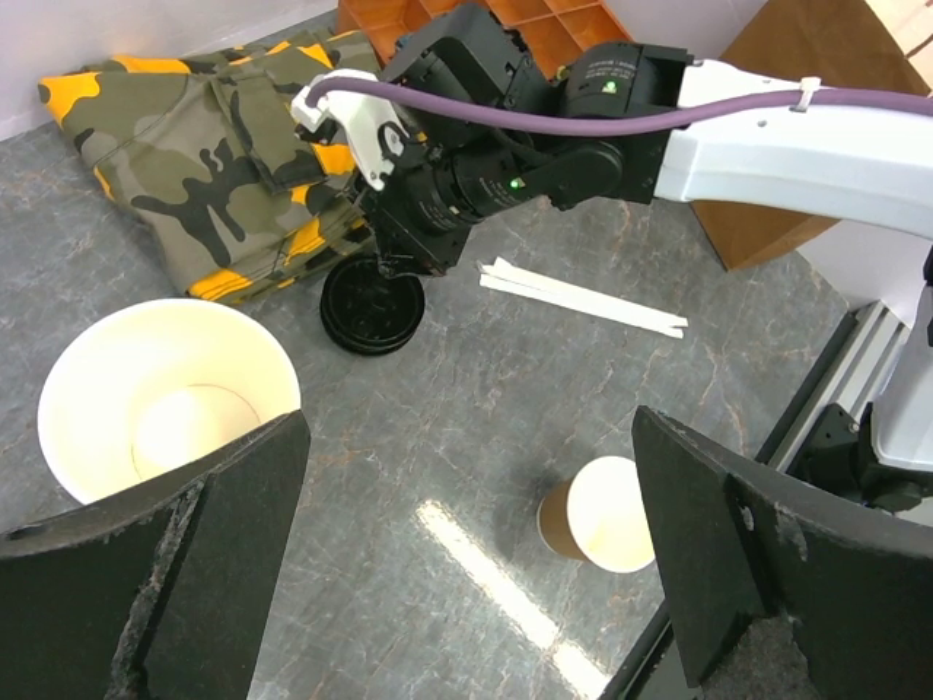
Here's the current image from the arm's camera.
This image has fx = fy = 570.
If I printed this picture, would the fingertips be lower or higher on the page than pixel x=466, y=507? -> Higher
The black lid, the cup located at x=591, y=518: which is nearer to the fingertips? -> The cup
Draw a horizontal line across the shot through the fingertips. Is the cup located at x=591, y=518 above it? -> No
